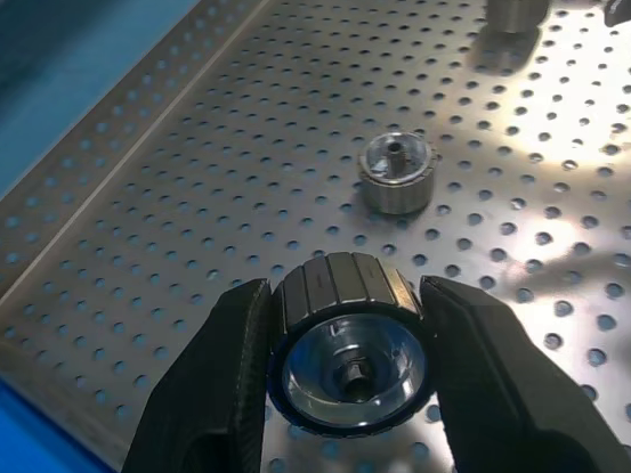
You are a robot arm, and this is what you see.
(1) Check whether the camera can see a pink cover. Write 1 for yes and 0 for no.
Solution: 0
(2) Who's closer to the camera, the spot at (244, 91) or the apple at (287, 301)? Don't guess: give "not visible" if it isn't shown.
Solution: not visible
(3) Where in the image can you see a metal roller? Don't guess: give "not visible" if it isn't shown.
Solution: (347, 360)
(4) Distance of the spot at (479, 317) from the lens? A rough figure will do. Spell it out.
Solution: Seventy-eight millimetres
